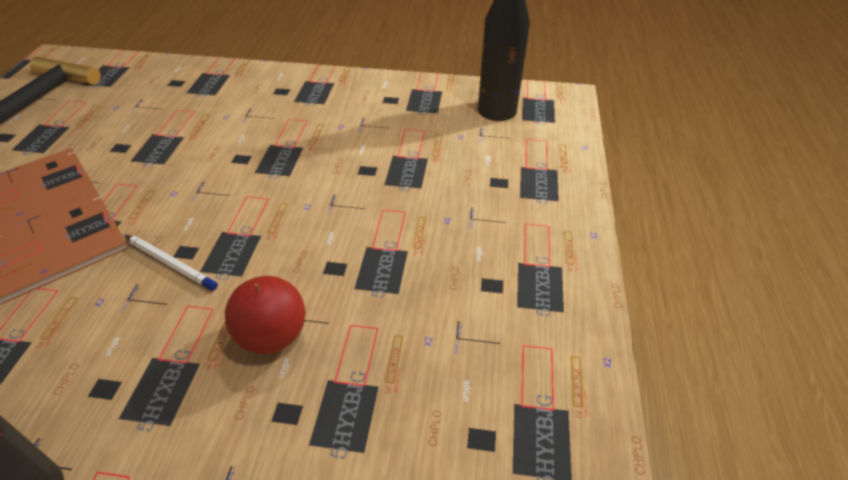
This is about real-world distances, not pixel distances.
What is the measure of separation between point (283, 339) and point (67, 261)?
288 millimetres

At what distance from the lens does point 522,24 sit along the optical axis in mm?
723

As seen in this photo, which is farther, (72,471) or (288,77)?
(288,77)

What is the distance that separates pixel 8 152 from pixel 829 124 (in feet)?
8.48

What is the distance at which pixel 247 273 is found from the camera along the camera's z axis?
0.61m

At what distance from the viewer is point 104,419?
494 millimetres

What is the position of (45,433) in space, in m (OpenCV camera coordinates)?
(-0.329, 0.168, 0.485)

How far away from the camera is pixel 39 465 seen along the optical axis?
41.9 cm

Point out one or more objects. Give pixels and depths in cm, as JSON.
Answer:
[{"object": "hammer", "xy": [45, 83], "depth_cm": 85.2}]

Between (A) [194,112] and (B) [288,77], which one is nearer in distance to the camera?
(A) [194,112]

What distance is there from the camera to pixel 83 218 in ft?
2.16

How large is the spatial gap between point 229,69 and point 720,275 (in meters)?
1.43

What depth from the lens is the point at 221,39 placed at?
2638 mm

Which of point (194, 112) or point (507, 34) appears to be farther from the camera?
point (194, 112)

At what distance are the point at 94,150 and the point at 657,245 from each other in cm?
150.9

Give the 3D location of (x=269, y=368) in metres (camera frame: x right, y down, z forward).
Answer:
(-0.147, 0.122, 0.530)

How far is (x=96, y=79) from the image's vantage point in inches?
34.89

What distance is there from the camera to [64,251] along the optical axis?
62.1cm
